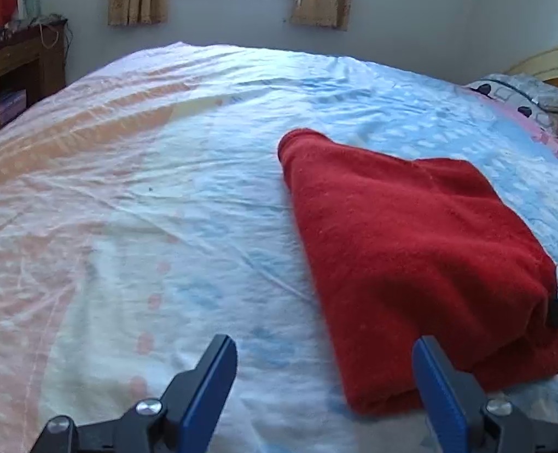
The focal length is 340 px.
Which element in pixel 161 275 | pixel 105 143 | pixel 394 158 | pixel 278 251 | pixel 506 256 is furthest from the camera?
pixel 105 143

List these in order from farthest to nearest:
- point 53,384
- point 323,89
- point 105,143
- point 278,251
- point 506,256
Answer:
point 323,89
point 105,143
point 278,251
point 506,256
point 53,384

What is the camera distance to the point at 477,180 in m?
0.289

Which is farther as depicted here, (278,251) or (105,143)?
(105,143)

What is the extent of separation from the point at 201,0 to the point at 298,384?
87.68 inches

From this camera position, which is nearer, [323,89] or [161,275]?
[161,275]

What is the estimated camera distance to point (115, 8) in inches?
61.83

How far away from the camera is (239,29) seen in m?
1.857

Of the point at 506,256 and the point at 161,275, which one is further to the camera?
the point at 161,275

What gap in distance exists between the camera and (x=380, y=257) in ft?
0.588

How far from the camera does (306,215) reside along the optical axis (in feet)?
0.815

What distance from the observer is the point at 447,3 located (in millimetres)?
1696

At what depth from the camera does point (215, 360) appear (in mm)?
97

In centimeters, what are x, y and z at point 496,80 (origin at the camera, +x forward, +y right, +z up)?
(124.8, 100.5, 73.4)

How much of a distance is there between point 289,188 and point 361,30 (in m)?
2.031

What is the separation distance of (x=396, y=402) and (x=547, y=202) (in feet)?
1.497

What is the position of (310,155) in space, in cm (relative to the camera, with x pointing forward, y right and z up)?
(30.8, 2.8, 6.7)

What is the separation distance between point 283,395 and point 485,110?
1122 mm

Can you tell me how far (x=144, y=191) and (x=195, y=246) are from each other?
0.329 ft

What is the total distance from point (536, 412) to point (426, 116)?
2.115ft

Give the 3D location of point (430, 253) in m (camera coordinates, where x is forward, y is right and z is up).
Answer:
(0.174, 0.084, -0.014)

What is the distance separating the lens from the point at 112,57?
1.833 m

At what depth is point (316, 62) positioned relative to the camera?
1101 mm
